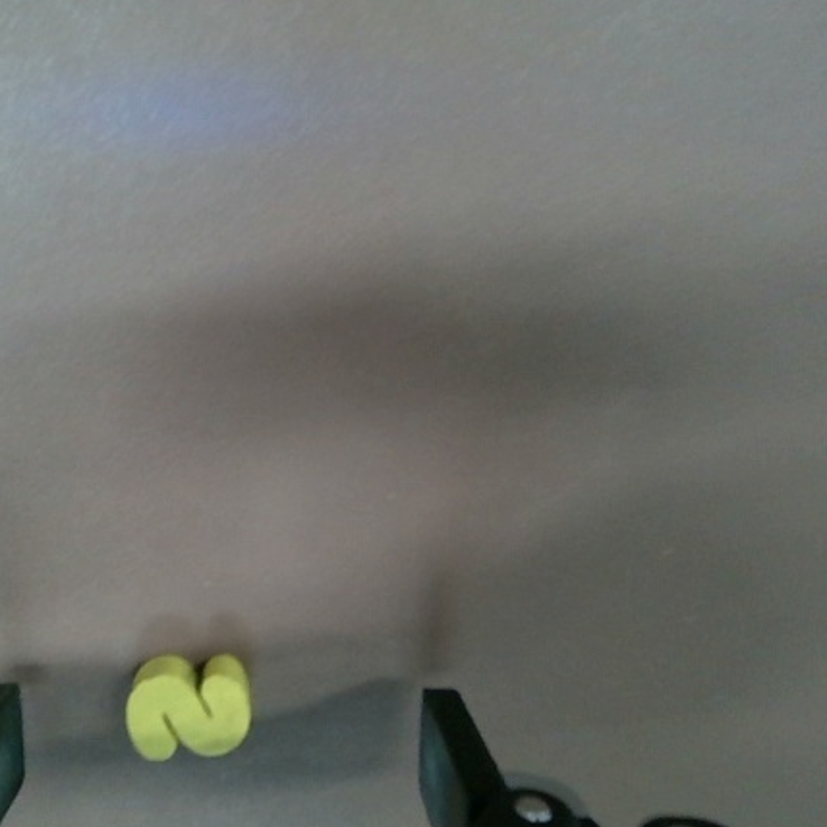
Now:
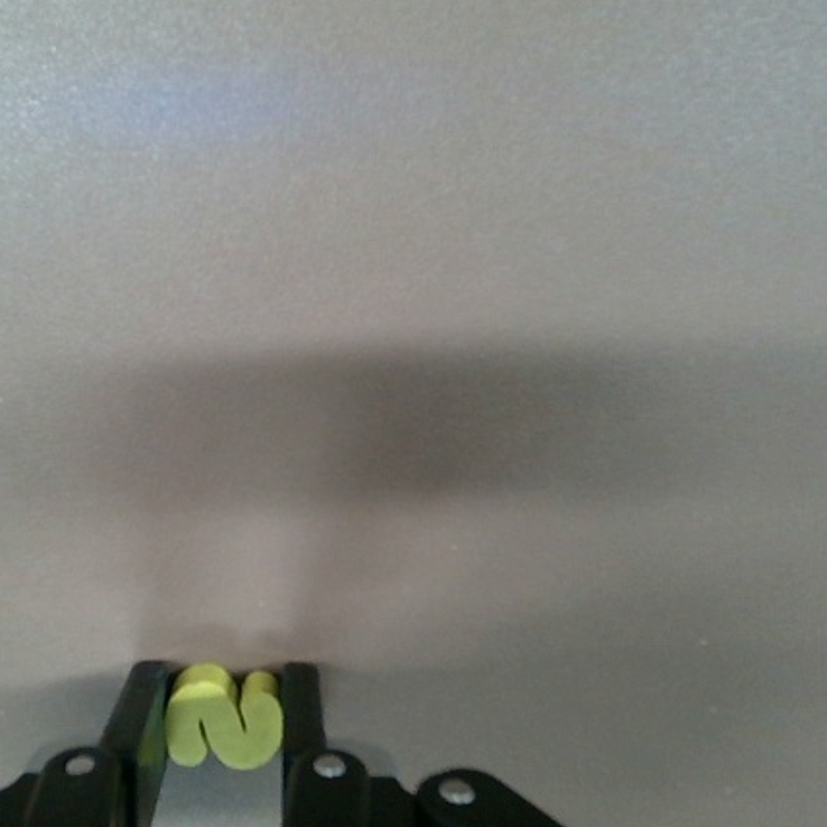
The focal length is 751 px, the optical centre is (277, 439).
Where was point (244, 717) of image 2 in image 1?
[207, 705]
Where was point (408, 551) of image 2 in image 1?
[347, 508]
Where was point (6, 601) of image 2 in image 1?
out of view
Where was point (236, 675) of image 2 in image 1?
[196, 662]
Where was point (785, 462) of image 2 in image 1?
[725, 353]
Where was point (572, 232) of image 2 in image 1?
[457, 148]
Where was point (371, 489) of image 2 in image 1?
[297, 451]
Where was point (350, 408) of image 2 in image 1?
[259, 371]
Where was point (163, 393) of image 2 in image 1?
[66, 387]
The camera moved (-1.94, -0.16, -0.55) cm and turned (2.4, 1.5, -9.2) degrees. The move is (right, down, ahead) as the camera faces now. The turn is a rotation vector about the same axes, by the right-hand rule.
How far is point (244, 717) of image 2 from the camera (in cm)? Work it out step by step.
In image 1: (207, 705)
Lens distortion: small
Without the rotation = (207, 705) rotated by (-2.4, -1.5, 9.2) degrees = (141, 725)
Parallax in x = 141 - 244 = -103 px
Pixels from centre = 141 - 277 = -136 px
Depth = (focal length * move right - pixels from centre * move ahead) / parallax = (751 * (-1.94) - (-136) * (-0.55)) / (-103) = (-1456.94 - 74.8) / (-103) = -1531.74 / (-103) = 14.9 cm
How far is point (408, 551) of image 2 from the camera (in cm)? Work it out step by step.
In image 1: (347, 508)
Lens distortion: small
Without the rotation = (347, 508) rotated by (-2.4, -1.5, 9.2) degrees = (313, 548)
Parallax in x = 313 - 408 = -95 px
Pixels from centre = 313 - 277 = 36 px
Depth = (focal length * move right - pixels from centre * move ahead) / parallax = (751 * (-1.94) - 36 * (-0.55)) / (-95) = (-1456.94 - (-19.8)) / (-95) = -1437.14 / (-95) = 15.1 cm
